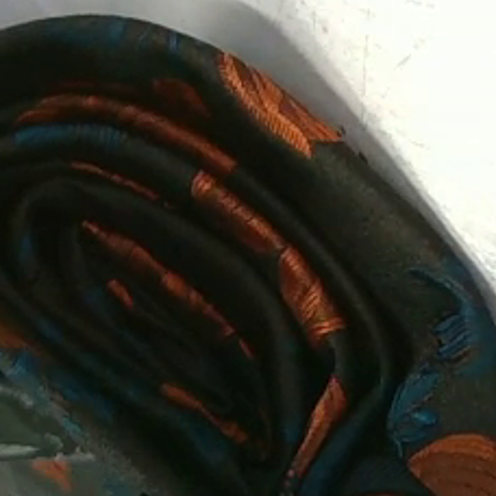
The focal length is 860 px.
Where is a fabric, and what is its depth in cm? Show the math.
Location: (133, 222)
Edges: (81, 436), (369, 167)
Size in the image = sqrt((369 - 81)^2 + (436 - 167)^2) = 394 px
Actual size ≈ 5.3 cm
Distance = focal length * actual size / size in the image = 860 * 5.3 / 394 = 11.6 cm
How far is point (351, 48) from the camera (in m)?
0.11
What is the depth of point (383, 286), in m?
0.12
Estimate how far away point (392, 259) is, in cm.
11.5
